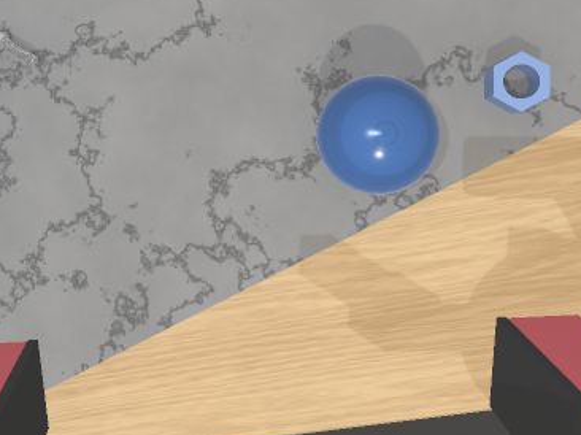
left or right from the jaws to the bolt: left
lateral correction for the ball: right
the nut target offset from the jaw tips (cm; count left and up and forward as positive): [-15.1, 3.8, 17.9]
